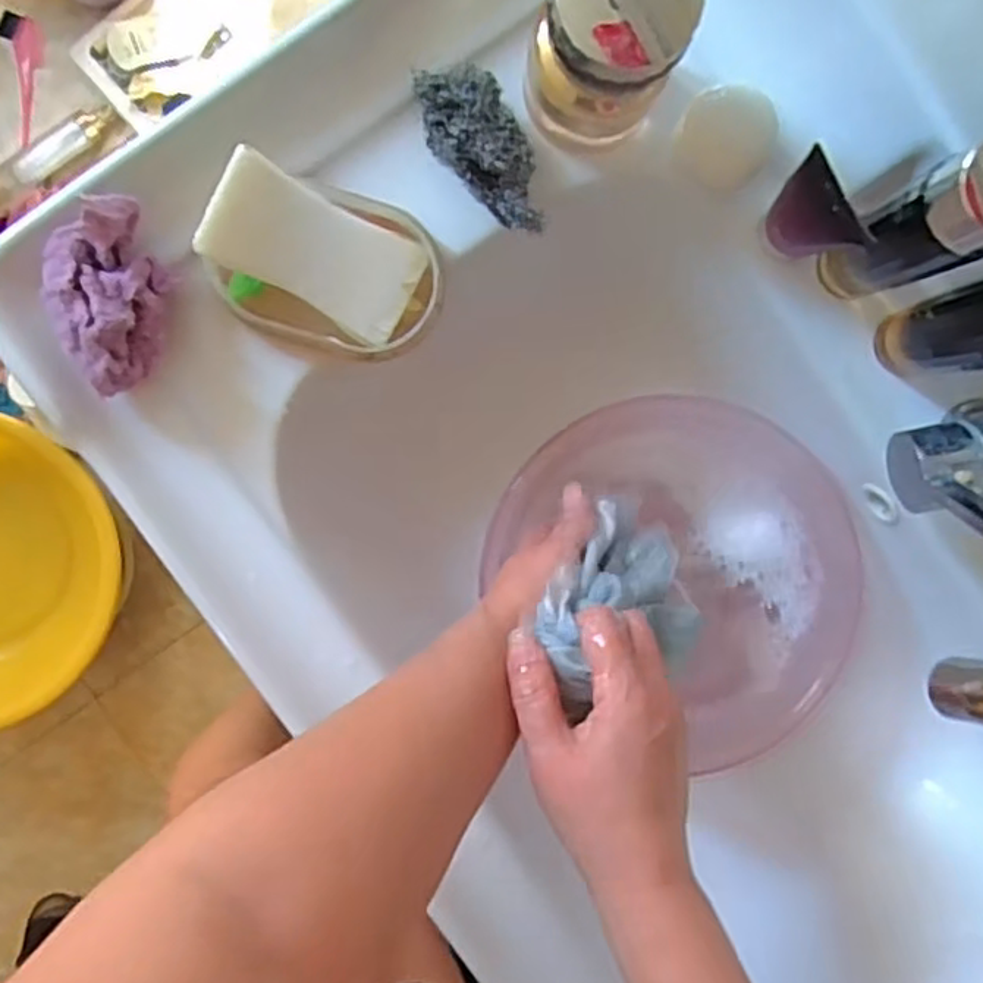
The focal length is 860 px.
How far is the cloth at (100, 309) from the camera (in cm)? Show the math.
Opposite edges: (67, 223), (141, 382)
Real size ≈ 9.1 cm
Apparent size = √((141 - 67)² + (382 - 223)²) = 175 px
Distance = focal length × real size / apparent size = 860 × 9.1 / 175 = 44.7 cm
